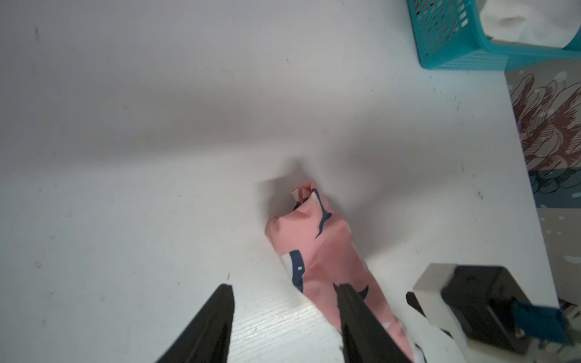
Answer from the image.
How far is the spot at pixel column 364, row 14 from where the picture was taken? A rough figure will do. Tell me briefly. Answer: The depth is 35 centimeters.
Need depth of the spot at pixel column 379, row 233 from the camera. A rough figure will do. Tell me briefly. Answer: 31 centimeters.
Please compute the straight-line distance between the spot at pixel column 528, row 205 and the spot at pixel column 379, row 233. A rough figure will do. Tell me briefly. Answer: approx 44 centimeters
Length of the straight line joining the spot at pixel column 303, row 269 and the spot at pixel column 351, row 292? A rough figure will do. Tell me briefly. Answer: Looks like 15 centimeters.
